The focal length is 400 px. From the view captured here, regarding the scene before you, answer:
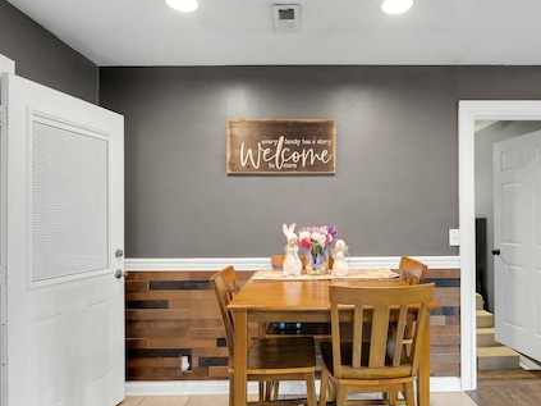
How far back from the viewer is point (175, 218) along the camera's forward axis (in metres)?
2.96

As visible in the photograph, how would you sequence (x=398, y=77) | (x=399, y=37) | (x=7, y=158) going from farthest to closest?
(x=398, y=77)
(x=399, y=37)
(x=7, y=158)

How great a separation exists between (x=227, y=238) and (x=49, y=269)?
1.10 metres

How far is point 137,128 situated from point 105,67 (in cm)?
50

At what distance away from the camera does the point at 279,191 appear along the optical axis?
291 cm

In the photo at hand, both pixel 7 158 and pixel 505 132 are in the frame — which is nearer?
pixel 7 158

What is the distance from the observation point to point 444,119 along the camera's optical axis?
2836 millimetres

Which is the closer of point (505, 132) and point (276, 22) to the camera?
point (276, 22)

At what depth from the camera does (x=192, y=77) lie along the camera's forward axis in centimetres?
299

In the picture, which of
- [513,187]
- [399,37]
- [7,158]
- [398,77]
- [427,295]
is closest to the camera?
[427,295]

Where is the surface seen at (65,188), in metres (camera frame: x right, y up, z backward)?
(-1.14, 0.07, -2.39)

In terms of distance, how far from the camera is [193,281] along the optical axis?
2907 millimetres

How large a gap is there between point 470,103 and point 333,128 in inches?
39.5

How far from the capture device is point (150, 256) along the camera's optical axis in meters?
2.95

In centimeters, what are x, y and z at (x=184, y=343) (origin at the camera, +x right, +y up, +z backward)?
(-60, -101, -290)

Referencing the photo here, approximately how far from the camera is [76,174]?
8.06 ft

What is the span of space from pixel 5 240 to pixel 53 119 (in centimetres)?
69

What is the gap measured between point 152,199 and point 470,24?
2.33 metres

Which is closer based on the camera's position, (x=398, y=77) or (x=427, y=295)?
(x=427, y=295)

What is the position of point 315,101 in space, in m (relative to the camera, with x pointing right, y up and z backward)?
(0.33, 0.73, -2.92)

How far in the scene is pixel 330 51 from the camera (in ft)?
8.76

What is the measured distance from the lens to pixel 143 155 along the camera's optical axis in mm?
2994

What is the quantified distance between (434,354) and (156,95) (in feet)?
8.96
